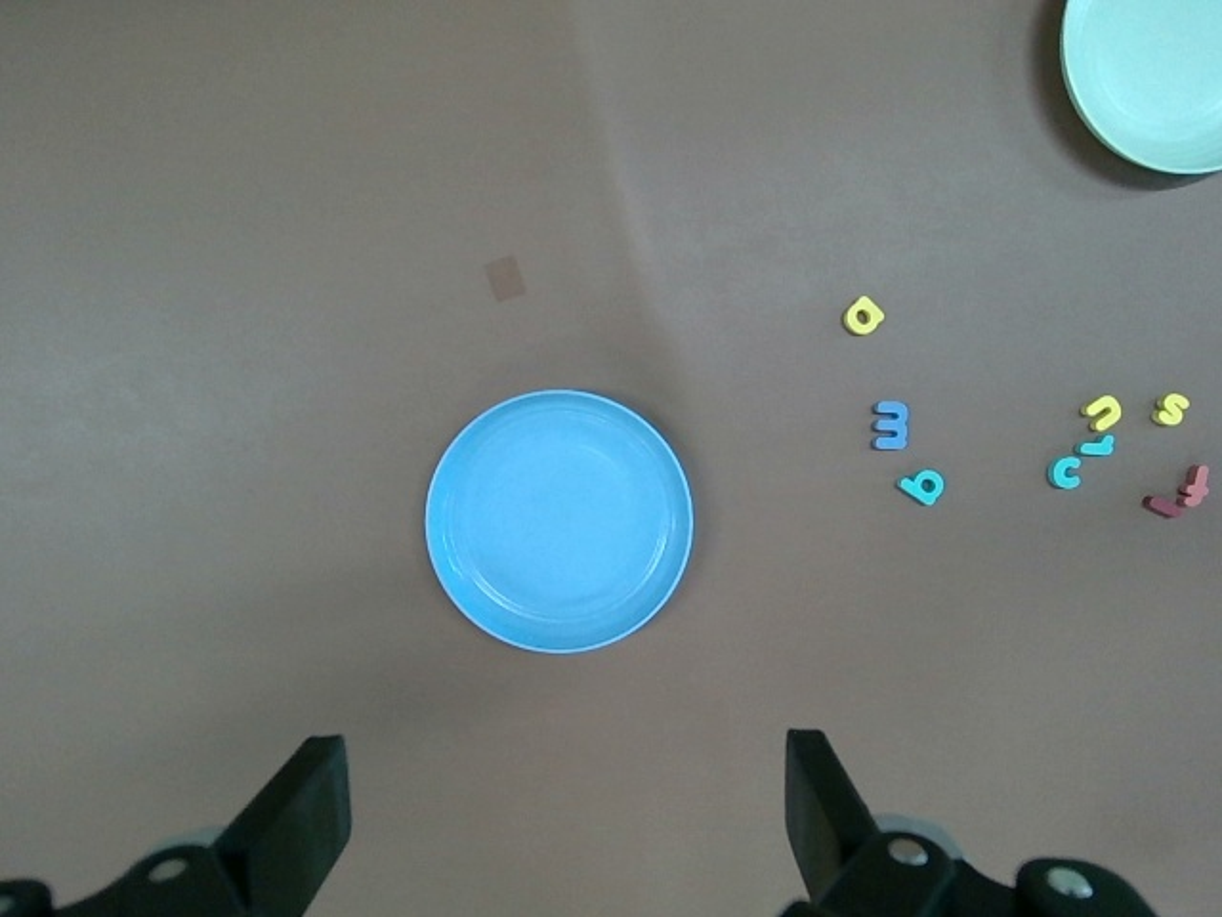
1. Depth to the blue plate, please. (Unit: centimeters) Leave out the unit.
56.9
2. the blue plate, width
(Unit: centimeters) Leave out the unit.
20.0
